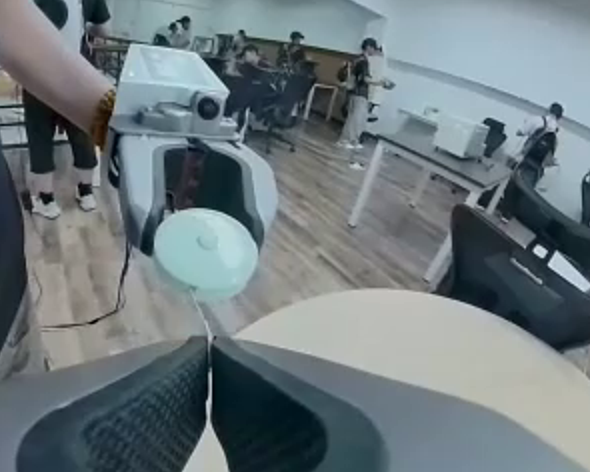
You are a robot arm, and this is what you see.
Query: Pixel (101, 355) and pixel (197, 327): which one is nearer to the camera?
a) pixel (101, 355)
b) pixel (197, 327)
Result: a)
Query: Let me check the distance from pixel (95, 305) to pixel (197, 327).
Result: 0.5 m
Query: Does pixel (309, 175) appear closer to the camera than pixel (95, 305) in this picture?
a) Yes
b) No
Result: b)
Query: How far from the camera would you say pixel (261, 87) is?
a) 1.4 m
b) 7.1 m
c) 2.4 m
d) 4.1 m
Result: c)
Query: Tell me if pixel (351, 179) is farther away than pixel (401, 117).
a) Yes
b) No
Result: b)
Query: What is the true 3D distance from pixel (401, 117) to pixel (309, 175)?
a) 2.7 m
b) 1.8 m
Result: a)
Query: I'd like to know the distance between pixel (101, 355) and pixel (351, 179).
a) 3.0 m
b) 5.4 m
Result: a)
